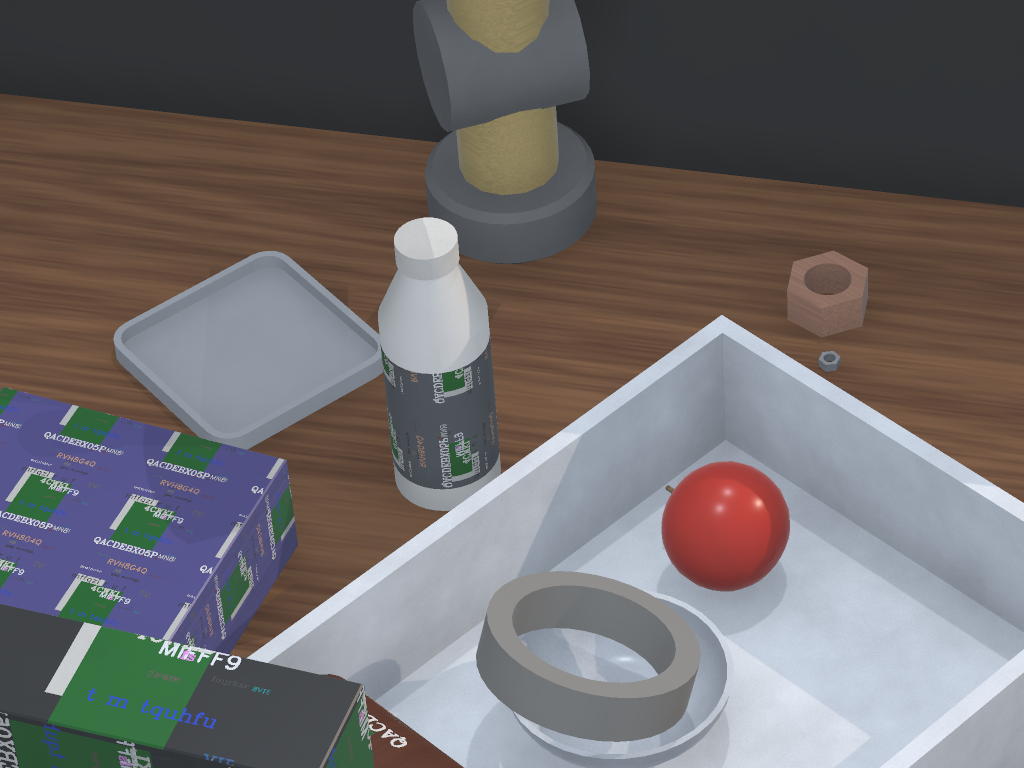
Query: Quick one: depth of the bottle at 437,371? (Unit: meters)
Result: 1.91
Query: Estimate how far the nut at 827,280 lies from the bottle at 437,371 in the physical scene. (Unit: meters)
Result: 0.26
Query: Give the depth of the nut at 827,280 relative to the camera. (Unit: meters)
Result: 2.07
Query: Distance of the spot at 475,74 from the lens? (Unit: meters)
Result: 2.02
Query: please estimate depth for the spot at 808,759
(Unit: meters)
Result: 1.84
Query: How far is it from the spot at 68,415 over to the tray at 249,350? (Unit: meters)
Result: 0.14
